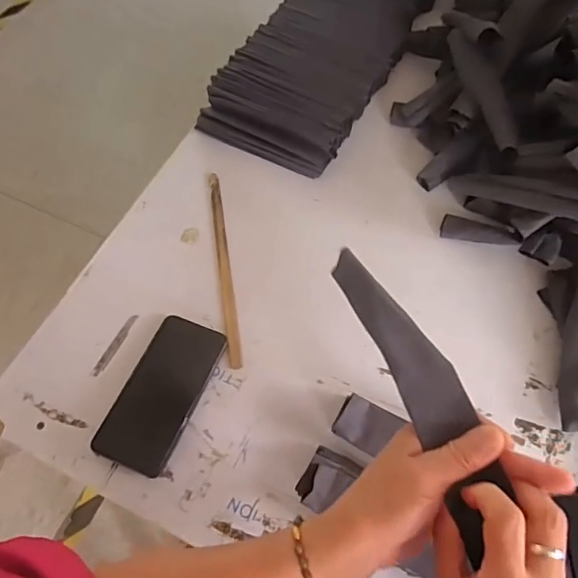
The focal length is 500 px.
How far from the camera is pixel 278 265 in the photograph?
613 mm

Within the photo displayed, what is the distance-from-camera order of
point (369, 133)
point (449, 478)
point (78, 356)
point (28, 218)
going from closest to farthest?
point (449, 478)
point (78, 356)
point (369, 133)
point (28, 218)

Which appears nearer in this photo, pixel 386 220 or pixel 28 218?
pixel 386 220

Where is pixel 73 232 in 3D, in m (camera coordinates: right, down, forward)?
(-0.690, -0.179, 1.616)

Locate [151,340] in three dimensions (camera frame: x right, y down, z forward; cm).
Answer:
(-15.4, 5.8, 56.0)

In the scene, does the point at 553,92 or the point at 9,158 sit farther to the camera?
the point at 9,158

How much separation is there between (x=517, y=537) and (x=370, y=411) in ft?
0.77

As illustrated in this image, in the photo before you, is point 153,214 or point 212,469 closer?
point 212,469

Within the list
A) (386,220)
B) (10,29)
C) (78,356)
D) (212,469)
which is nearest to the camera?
(212,469)

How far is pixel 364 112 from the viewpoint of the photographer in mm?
735

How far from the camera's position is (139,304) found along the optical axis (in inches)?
22.92

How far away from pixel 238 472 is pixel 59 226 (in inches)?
53.30

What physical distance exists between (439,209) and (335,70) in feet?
0.74

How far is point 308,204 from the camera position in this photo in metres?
0.66

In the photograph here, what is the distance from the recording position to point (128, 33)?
7.804ft

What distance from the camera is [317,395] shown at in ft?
1.77

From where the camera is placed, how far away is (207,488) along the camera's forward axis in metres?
0.50

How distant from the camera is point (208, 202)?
657mm

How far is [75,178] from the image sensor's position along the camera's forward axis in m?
1.69

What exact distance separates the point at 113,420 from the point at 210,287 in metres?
0.18

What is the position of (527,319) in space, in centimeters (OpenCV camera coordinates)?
(28.1, 3.6, 58.7)

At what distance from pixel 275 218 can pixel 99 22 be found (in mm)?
2152

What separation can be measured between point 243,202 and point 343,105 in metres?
0.18
